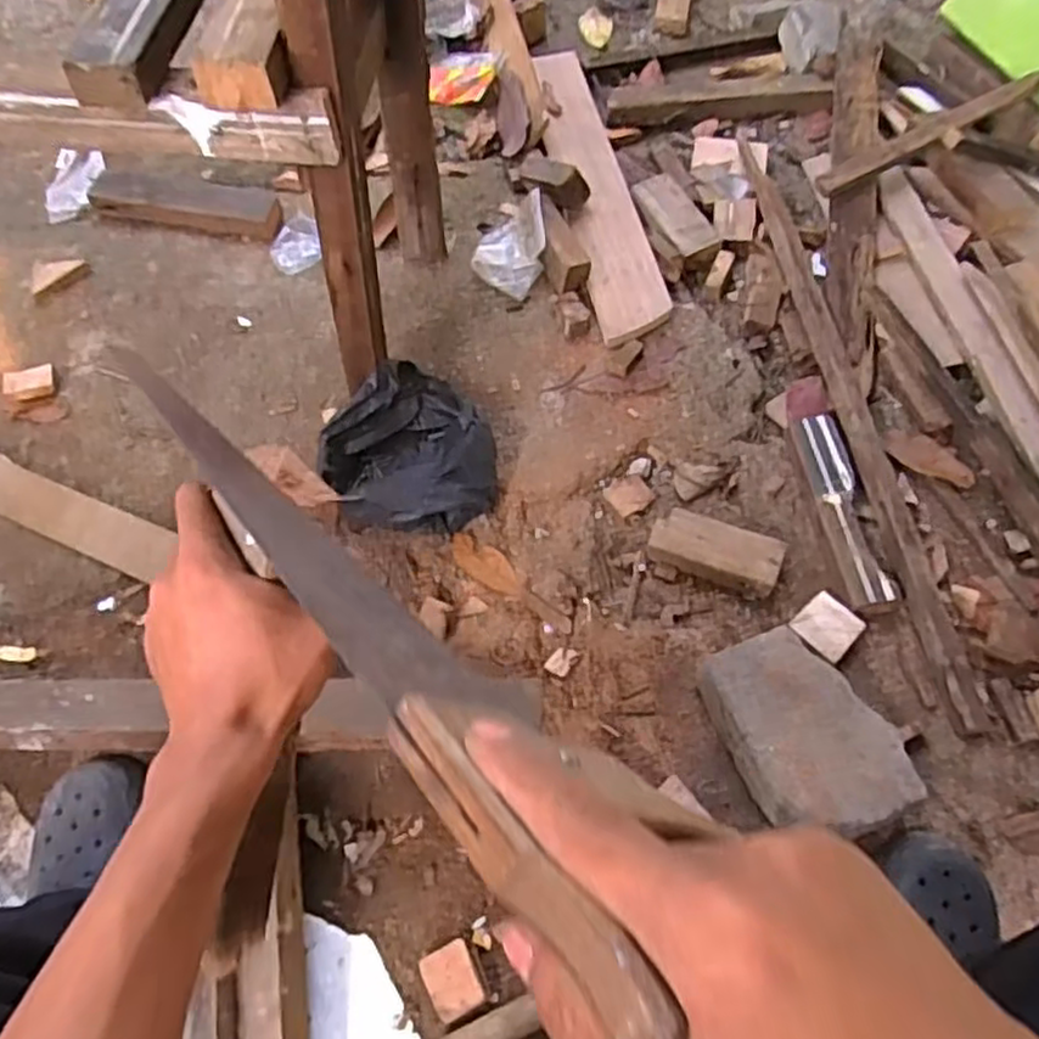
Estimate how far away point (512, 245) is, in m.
1.10
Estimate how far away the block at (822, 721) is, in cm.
79.7
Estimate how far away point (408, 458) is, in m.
0.92
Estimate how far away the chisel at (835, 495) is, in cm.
96.0
